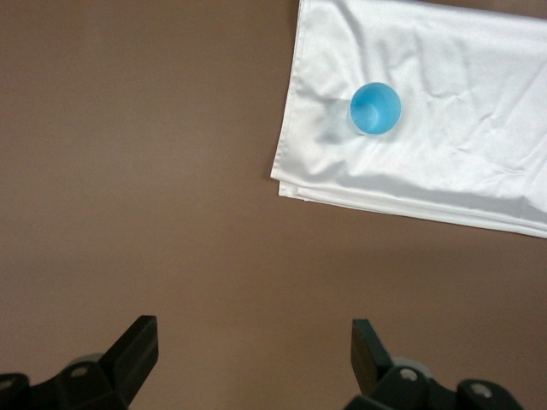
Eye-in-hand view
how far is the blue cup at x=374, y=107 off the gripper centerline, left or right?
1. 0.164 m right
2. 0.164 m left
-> 1
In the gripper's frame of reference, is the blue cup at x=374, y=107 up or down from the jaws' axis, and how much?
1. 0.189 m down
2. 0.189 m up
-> 2
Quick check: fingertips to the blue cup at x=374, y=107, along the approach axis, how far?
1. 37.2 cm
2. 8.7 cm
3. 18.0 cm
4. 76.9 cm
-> 1
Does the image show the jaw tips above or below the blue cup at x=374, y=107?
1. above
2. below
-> 2
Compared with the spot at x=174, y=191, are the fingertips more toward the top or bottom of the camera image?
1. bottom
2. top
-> 1
